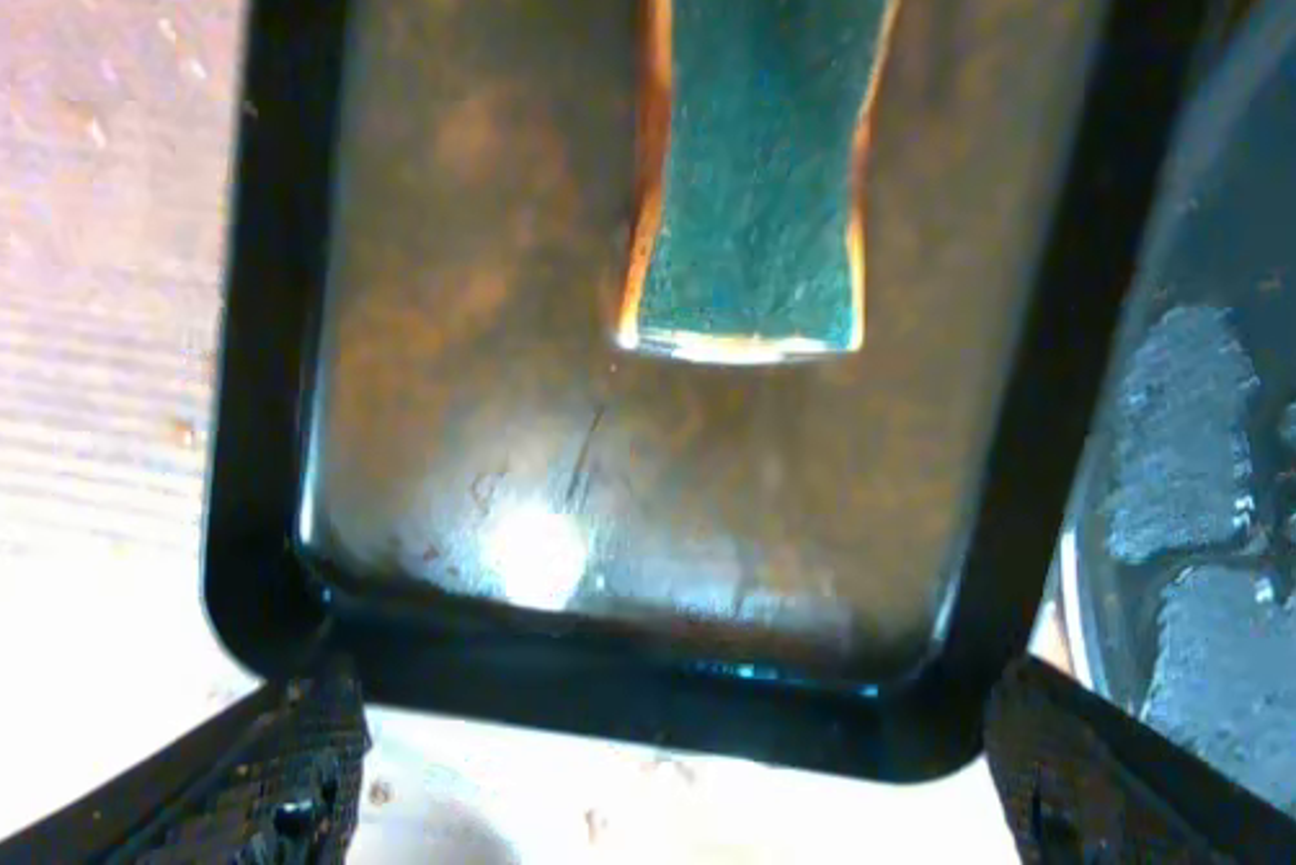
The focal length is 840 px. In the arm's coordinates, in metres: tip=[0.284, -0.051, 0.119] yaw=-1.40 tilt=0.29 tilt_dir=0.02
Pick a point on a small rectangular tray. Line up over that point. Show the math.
Small rectangular tray: pixel (494, 375)
Spot straight below the gripper: (652, 453)
Error right in the picture ~ -0.040 m
Error up in the picture ~ 0.020 m
Picture right, in the arm's axes = (cos(yaw), sin(yaw)) = (cos(-1.40), sin(-1.40)) = (0.170, -0.985)
Picture up, in the arm's axes = (-sin(yaw), cos(yaw)) = (0.985, 0.170)
Move = error right * picture right + error up * picture up = -0.040 * (0.170, -0.985) + 0.020 * (0.985, 0.170) = (0.013, 0.043) m
Target = tip + move = (0.284, -0.051) + (0.013, 0.043) = (0.297, -0.008) m
Length of the move = sqrt(0.013**2 + 0.043**2) = 0.045 m
Lined up to begin with (within 0.02 m)? 0.045 >= 0.02, so no
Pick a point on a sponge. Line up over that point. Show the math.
Sponge: pixel (755, 171)
Spot straight below the gripper: (652, 453)
Error right in the picture ~ 0.021 m
Error up in the picture ~ 0.068 m
Picture right, in the arm's axes = (cos(yaw), sin(yaw)) = (cos(-1.40), sin(-1.40)) = (0.170, -0.985)
Picture up, in the arm's axes = (-sin(yaw), cos(yaw)) = (0.985, 0.170)
Move = error right * picture right + error up * picture up = 0.021 * (0.170, -0.985) + 0.068 * (0.985, 0.170) = (0.071, -0.009) m
Target = tip + move = (0.284, -0.051) + (0.071, -0.009) = (0.355, -0.060) m
Length of the move = sqrt(0.071**2 + (-0.009)**2) = 0.072 m
Lined up to begin with (within 0.02 m)? 0.072 >= 0.02, so no
